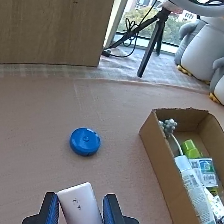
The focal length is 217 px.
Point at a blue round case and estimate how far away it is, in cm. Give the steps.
Position in the image: (85, 141)
Edges: (69, 137), (99, 147)
Size in pixels = sqrt((99 - 69)^2 + (147 - 137)^2) = 32 px
True size ≈ 5.2 cm
Depth = focal length * true size / size in pixels = 217 * 5.2 / 32 = 35.3 cm
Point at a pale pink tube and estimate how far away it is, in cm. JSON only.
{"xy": [83, 219], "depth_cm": 11.7}
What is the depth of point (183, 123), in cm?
41.6
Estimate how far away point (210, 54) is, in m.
0.537
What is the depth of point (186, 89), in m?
0.558
